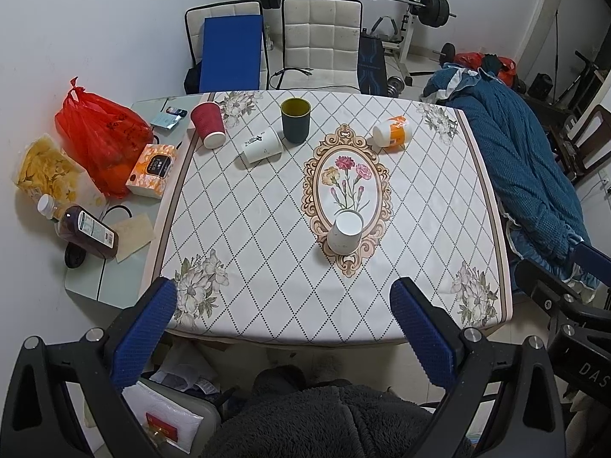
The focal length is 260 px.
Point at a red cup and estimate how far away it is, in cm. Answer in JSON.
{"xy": [207, 119], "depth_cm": 65.6}
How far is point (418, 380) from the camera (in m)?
0.933
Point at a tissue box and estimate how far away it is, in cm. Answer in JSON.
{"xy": [150, 171], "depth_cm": 60.8}
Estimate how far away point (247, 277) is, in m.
0.530
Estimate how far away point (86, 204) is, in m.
0.546
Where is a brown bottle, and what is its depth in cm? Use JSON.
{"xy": [74, 225], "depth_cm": 42.1}
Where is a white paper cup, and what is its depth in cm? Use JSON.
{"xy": [345, 233], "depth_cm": 47.2}
